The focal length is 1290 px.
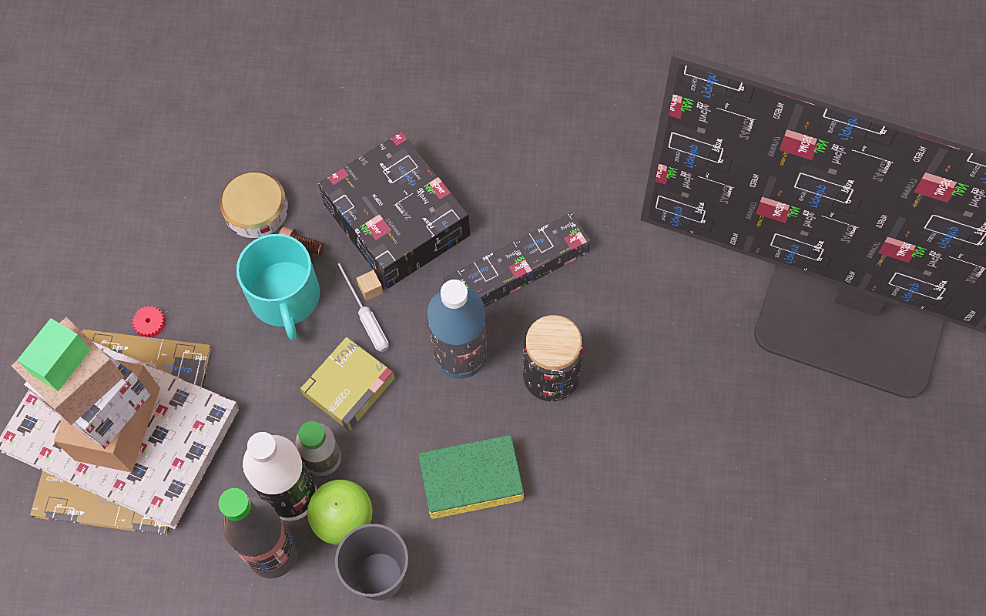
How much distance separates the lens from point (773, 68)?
1.784m

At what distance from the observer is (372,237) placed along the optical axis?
1622mm

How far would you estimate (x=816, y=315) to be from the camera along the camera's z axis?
63.98 inches

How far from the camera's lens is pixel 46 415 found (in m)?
1.561

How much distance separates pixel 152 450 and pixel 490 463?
40.4 centimetres

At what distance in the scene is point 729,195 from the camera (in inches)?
58.11

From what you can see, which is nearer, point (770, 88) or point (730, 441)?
point (770, 88)

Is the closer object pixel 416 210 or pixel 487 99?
pixel 416 210

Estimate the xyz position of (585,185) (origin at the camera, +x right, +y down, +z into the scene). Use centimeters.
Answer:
(12.2, -16.3, 171.6)

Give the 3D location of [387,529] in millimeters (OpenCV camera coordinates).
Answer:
(-118, 248, 1447)

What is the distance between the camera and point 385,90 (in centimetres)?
178.0

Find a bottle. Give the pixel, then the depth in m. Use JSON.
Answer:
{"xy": [279, 474], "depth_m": 1.403}

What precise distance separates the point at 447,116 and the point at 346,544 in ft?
2.036

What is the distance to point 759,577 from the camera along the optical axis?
1.505 metres

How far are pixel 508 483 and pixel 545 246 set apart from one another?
1.032 ft

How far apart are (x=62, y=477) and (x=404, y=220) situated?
0.518 meters

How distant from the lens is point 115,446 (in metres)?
1.462

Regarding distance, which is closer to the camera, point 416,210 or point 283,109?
point 416,210
